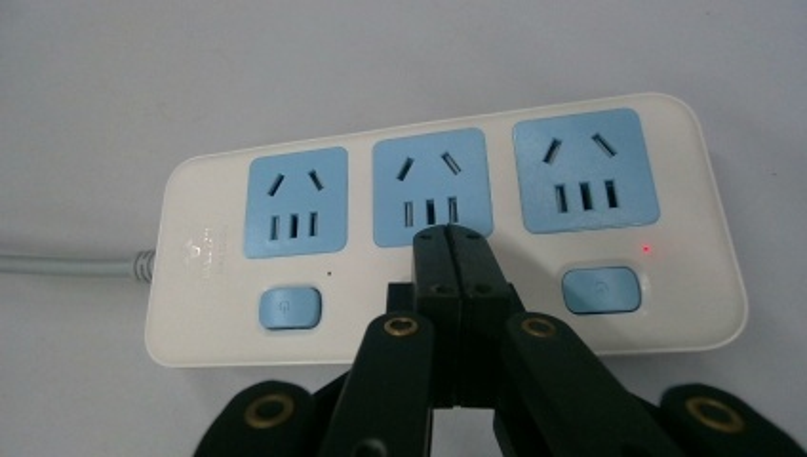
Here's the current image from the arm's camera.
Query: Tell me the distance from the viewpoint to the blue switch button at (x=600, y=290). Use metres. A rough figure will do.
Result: 0.10 metres
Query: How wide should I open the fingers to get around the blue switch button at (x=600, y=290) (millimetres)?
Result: 11 millimetres
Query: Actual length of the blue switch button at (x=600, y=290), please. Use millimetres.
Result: 18 millimetres
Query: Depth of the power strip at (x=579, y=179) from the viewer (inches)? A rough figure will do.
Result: 4 inches
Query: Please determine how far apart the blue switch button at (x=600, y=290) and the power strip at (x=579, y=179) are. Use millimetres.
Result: 30 millimetres
